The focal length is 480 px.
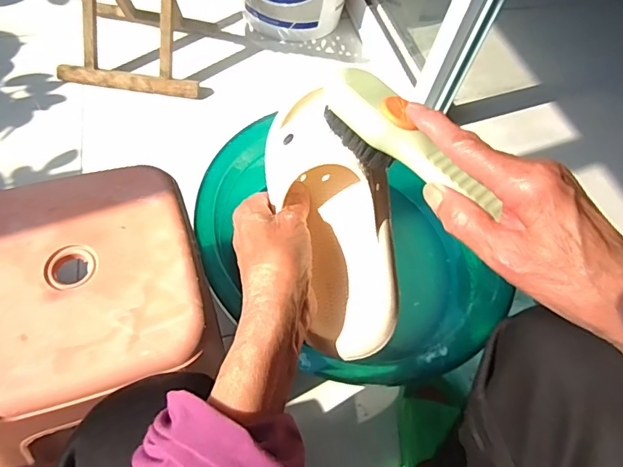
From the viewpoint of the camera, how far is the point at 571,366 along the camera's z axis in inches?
14.04

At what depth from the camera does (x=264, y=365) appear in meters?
0.264

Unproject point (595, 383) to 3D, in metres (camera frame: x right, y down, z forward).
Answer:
(0.189, 0.098, 0.351)

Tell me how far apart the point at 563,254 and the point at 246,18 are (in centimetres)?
112.4

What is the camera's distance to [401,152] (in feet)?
0.933

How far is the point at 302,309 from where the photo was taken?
294 millimetres

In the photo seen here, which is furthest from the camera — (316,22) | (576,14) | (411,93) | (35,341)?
(576,14)

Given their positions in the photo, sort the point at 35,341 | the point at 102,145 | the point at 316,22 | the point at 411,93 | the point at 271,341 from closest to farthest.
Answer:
the point at 271,341
the point at 35,341
the point at 102,145
the point at 411,93
the point at 316,22

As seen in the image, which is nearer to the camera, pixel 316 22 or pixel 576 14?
pixel 316 22

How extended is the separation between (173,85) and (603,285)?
3.069ft

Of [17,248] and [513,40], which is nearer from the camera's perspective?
[17,248]

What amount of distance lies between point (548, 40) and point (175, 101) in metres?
1.854

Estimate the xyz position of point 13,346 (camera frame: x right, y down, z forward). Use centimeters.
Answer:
(-26.5, 10.0, 41.5)

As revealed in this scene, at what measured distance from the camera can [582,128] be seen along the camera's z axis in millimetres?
2163

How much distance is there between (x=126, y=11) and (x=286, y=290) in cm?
106.2

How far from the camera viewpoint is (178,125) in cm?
94.7

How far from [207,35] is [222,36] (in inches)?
1.50

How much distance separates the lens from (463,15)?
0.801 m

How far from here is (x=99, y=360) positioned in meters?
0.424

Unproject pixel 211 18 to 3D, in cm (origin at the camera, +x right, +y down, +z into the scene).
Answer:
(-26.1, -55.6, 115.7)

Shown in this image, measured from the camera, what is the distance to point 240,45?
3.693ft

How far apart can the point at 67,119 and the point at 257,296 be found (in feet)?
2.801
